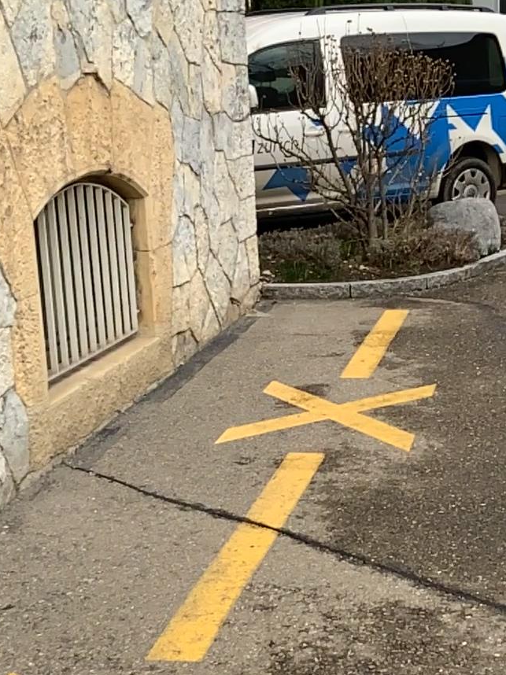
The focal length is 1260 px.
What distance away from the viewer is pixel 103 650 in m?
3.29

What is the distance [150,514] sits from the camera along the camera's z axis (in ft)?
14.0

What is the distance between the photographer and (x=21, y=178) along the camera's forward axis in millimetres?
4563

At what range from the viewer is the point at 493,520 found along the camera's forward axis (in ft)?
13.5

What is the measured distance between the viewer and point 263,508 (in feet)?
14.0

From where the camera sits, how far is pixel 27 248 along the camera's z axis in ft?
15.1
